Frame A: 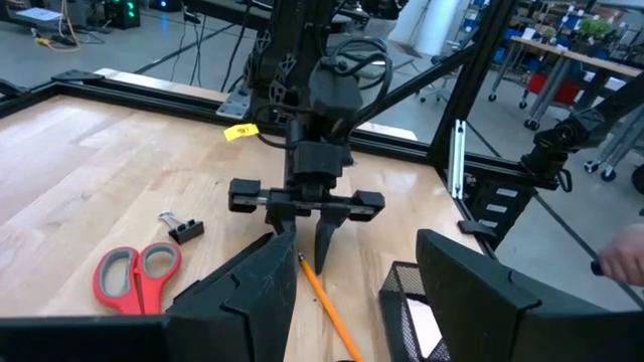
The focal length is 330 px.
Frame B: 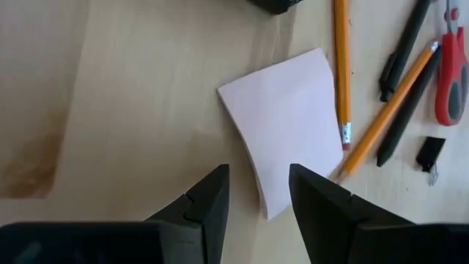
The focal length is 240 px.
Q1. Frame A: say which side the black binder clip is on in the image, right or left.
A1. left

